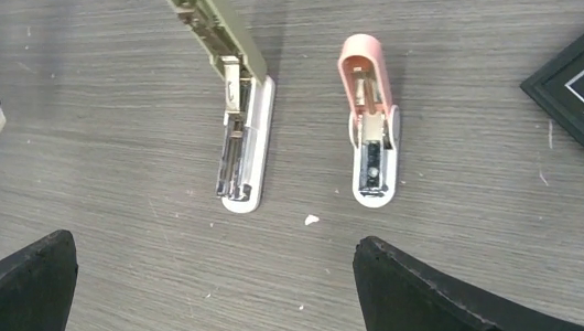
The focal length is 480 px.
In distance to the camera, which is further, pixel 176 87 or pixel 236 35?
pixel 176 87

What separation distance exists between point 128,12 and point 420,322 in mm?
408

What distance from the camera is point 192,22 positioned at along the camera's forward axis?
0.939ft

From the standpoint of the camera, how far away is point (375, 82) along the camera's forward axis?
0.938 ft

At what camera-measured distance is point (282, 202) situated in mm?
354

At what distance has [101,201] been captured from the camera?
0.42 m

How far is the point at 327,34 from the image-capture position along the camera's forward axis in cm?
35.4

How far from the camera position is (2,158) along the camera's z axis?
477mm

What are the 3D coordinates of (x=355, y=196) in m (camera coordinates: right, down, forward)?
(0.042, 0.022, 0.335)

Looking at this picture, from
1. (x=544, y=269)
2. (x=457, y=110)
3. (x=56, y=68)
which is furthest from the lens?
(x=56, y=68)

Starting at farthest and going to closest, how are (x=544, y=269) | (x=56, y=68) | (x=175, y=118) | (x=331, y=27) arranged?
(x=56, y=68) > (x=175, y=118) > (x=331, y=27) > (x=544, y=269)

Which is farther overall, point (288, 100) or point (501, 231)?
point (288, 100)

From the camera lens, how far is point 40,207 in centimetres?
44.8

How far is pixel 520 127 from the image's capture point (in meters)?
0.30

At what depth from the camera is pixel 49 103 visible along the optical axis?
456 mm

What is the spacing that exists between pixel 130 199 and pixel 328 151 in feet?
0.60

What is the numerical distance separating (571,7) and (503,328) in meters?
0.28

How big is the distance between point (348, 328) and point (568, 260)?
135 millimetres

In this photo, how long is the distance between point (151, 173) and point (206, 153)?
0.06 meters

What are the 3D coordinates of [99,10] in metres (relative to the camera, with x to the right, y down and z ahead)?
(-0.184, -0.149, 0.441)

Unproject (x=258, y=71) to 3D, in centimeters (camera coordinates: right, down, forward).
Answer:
(-2.4, -6.5, 33.6)

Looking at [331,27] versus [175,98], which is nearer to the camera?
[331,27]
